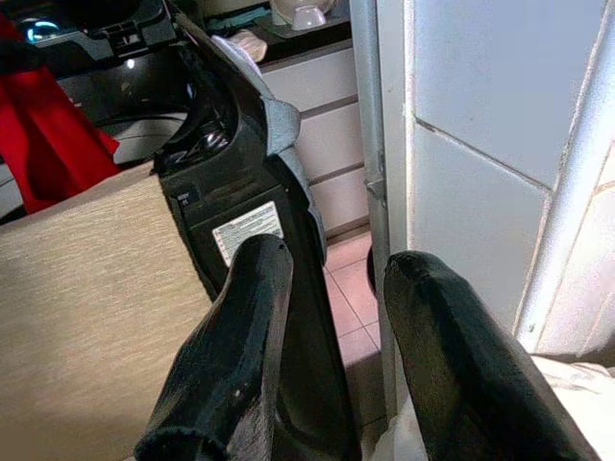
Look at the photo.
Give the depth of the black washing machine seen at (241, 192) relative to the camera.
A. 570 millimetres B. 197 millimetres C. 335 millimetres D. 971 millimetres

C

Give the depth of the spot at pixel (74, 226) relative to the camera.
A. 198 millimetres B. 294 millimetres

B

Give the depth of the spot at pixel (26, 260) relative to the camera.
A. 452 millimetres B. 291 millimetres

B

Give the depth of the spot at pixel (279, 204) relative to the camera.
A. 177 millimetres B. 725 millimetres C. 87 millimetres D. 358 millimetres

D

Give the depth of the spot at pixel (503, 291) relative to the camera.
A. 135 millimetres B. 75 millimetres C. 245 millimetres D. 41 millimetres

C

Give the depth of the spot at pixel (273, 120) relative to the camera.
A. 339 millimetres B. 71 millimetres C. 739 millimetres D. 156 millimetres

A

